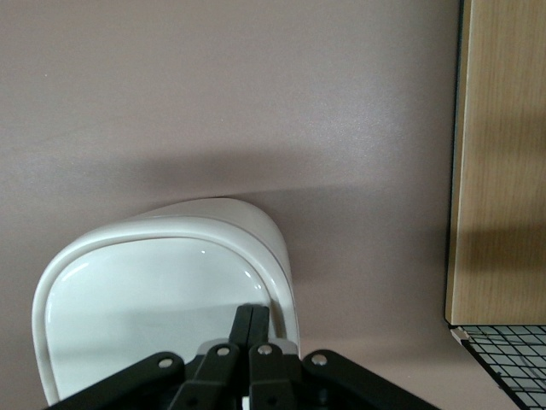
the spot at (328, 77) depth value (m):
0.263
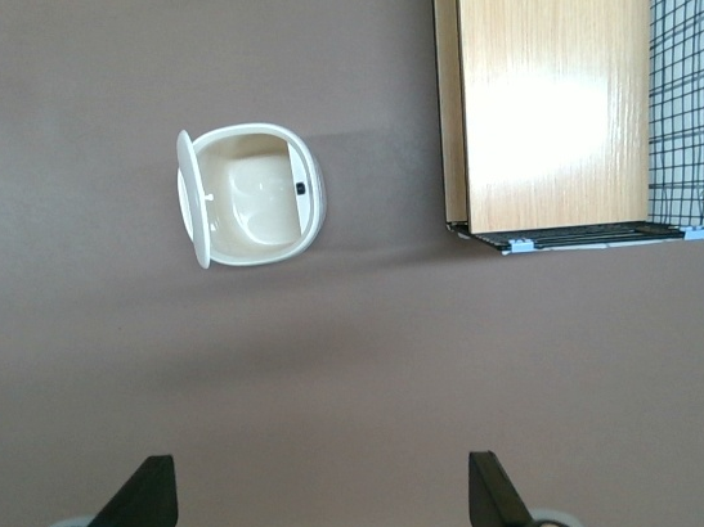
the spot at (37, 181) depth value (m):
0.609
